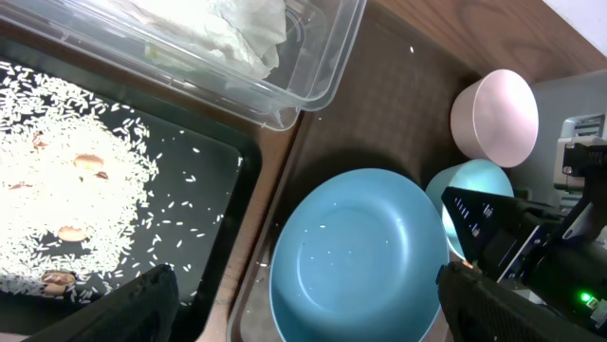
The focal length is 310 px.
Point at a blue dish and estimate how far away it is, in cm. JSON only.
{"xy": [361, 255], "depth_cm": 34.1}
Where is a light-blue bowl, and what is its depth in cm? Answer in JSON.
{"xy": [477, 175], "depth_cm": 36.8}
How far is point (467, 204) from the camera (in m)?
0.282
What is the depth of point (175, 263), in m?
0.275
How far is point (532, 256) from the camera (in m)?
0.229
